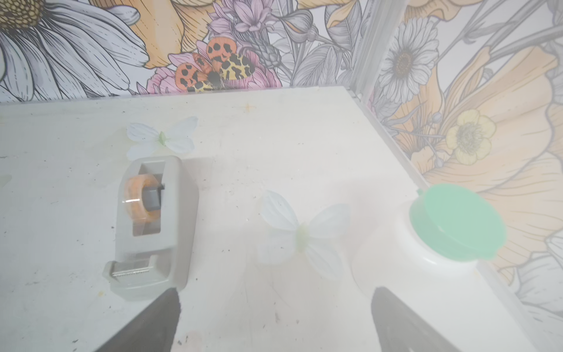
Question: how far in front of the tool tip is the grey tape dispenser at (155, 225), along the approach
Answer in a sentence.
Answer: Measured along the approach axis, the fingertips are short of the grey tape dispenser at (155, 225) by 8 cm.

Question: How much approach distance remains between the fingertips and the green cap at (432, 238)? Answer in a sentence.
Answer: Along the gripper's pointing direction, the green cap at (432, 238) lies ahead of the fingertips by 2 cm.

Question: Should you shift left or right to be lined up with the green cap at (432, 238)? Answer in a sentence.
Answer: With respect to the fingers, the green cap at (432, 238) is located on the right.

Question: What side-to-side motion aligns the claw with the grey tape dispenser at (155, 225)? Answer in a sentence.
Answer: Measured sideways from the fingers, the position of the grey tape dispenser at (155, 225) is 10 cm left.

